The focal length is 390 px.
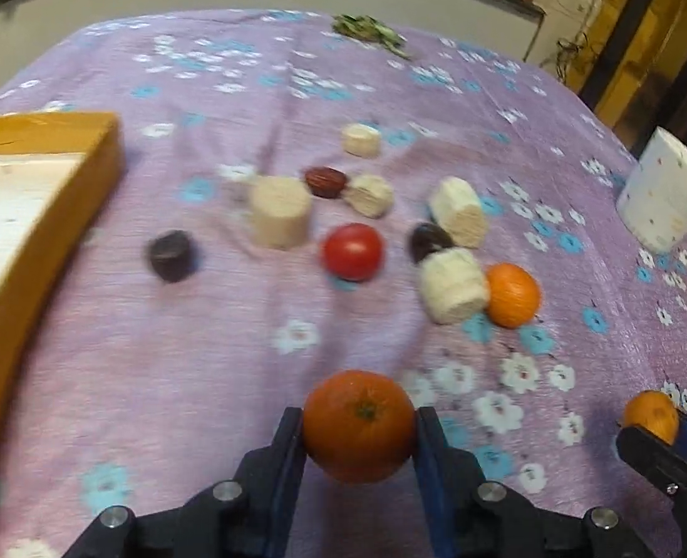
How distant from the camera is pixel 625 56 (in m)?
0.921

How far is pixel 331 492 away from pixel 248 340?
0.248 ft

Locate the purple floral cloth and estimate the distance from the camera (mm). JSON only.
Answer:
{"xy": [163, 388], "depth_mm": 147}

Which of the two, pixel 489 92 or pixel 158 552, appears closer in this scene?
pixel 158 552

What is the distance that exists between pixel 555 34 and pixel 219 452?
162.0 centimetres

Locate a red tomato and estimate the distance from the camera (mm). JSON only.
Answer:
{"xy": [352, 252], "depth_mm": 186}

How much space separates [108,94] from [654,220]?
541mm

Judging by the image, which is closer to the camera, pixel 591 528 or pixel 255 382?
pixel 591 528

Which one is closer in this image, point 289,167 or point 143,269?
point 143,269

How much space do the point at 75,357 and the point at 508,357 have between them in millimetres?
218

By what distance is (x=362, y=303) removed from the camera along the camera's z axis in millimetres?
191

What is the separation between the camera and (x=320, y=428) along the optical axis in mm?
100

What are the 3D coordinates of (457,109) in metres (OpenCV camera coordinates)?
(0.119, -0.184, 0.373)

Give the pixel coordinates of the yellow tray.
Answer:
(13, 288)

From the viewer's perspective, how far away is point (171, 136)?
26.0 cm

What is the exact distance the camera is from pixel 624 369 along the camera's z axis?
19.7 centimetres

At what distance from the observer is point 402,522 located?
12.8 centimetres

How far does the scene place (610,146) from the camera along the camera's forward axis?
0.436 metres

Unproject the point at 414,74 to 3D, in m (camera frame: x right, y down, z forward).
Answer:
(0.084, -0.251, 0.418)

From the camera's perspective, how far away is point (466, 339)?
0.189 meters
